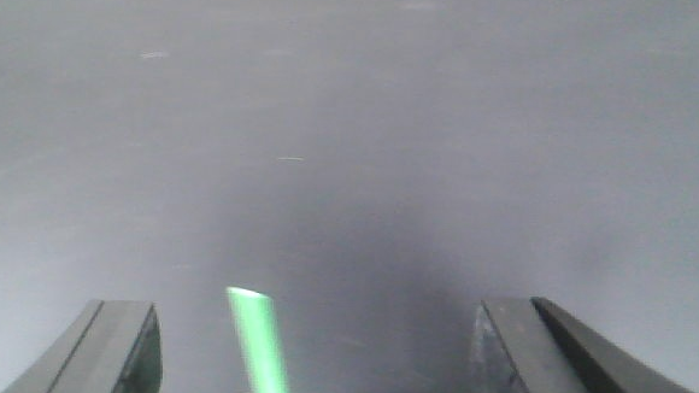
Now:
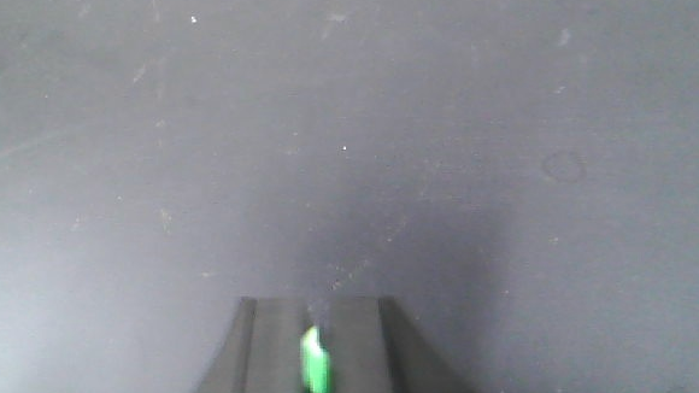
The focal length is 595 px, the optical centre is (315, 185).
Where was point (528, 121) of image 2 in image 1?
[426, 132]
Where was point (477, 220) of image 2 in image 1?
[390, 210]
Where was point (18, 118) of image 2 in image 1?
[6, 144]
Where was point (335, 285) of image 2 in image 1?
[283, 267]
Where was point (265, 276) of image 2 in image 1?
[227, 264]
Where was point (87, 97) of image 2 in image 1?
[67, 123]
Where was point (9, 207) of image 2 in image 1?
[3, 221]
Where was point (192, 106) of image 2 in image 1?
[159, 129]
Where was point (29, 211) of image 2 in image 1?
[22, 223]
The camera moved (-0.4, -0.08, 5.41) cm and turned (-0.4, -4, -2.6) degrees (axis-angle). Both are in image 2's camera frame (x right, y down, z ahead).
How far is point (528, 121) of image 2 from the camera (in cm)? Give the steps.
Match in image 1: (426, 132)
Lens distortion: small
Corrected for the turn = (426, 132) rotated by (0.4, 4, 2.6) degrees = (472, 133)
Disparity in x = 472 - 528 = -56 px
Pixels from centre = 472 - 315 = 157 px
Depth = (focal length * move right - pixels from centre * move ahead) / disparity = (595 * (-0.4) - 157 * 5.41) / (-56) = (-238 - 849.37) / (-56) = -1087.37 / (-56) = 19.4 cm
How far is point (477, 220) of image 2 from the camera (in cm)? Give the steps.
Match in image 1: (390, 210)
Lens distortion: small
Corrected for the turn = (390, 210) rotated by (0.4, 4, 2.6) degrees = (431, 210)
Disparity in x = 431 - 477 = -46 px
Pixels from centre = 431 - 315 = 116 px
Depth = (focal length * move right - pixels from centre * move ahead) / disparity = (595 * (-0.4) - 116 * 5.41) / (-46) = (-238 - 627.56) / (-46) = -865.56 / (-46) = 18.8 cm
